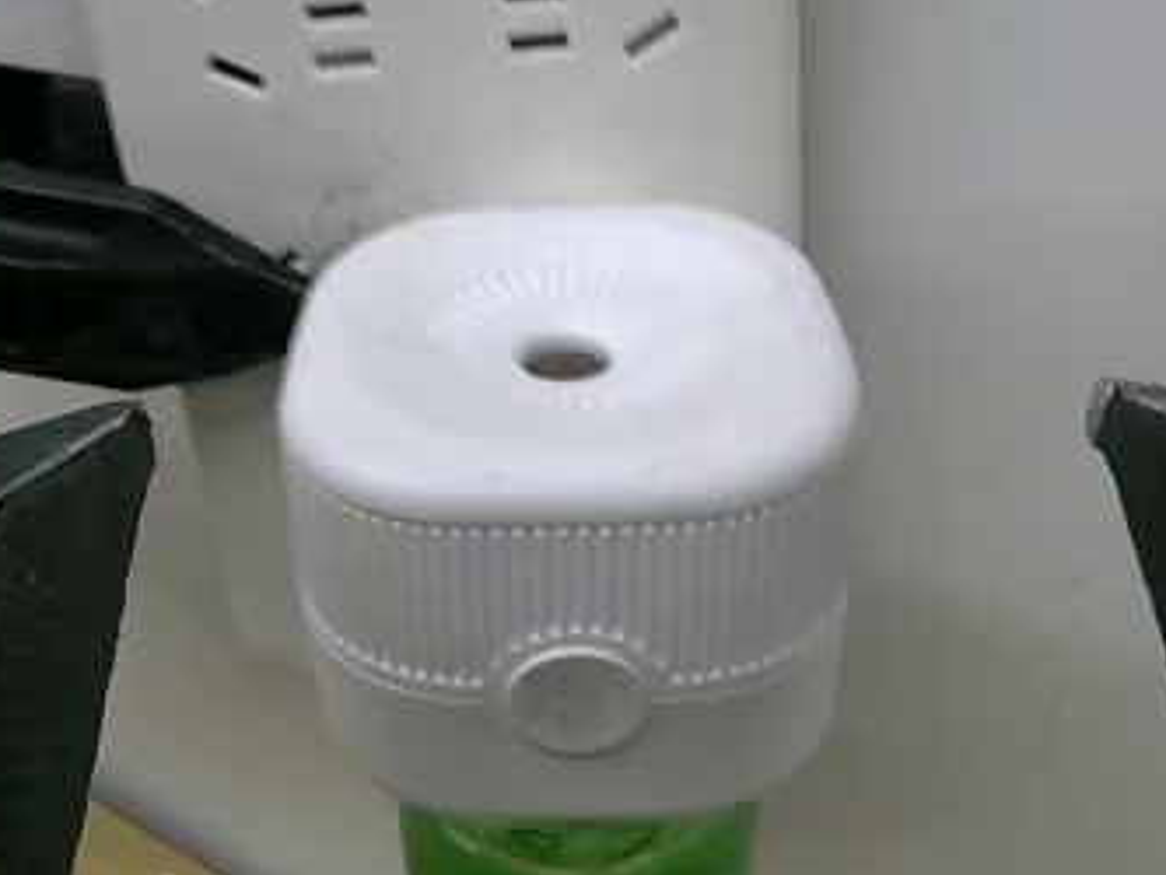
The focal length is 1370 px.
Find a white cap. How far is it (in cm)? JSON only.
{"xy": [568, 421], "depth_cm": 11.1}
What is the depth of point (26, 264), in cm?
15.8
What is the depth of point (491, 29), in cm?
15.3
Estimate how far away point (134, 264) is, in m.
0.16
